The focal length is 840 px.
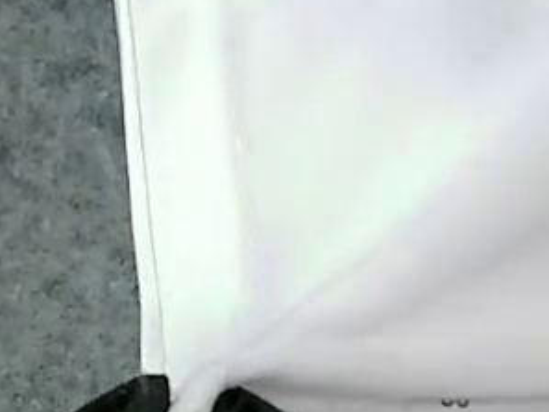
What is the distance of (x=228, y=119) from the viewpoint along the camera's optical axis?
0.555ft

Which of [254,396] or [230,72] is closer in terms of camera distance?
[254,396]

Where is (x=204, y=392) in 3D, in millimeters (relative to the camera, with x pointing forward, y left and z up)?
(124, 10, -28)

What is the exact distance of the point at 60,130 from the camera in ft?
0.577

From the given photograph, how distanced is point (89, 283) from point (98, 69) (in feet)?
0.148

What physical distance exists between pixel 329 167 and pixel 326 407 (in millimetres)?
52

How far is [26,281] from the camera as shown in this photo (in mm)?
174

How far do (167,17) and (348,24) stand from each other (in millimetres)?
37

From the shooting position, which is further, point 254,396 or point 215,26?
point 215,26

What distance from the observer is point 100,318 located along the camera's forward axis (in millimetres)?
175

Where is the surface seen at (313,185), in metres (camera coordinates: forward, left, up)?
(0.167, -0.008, 0.004)

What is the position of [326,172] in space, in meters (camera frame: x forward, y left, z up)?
(0.168, -0.010, 0.006)

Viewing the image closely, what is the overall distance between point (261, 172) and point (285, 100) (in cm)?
1.6

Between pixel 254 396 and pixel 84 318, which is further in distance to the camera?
pixel 84 318

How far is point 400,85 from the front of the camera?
0.172m

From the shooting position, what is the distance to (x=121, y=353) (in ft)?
0.575

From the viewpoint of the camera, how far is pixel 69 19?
177mm

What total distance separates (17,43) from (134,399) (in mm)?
91

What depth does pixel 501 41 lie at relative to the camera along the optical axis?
0.575ft

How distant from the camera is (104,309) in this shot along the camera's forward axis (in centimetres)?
17.5

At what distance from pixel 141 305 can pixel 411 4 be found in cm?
8.2
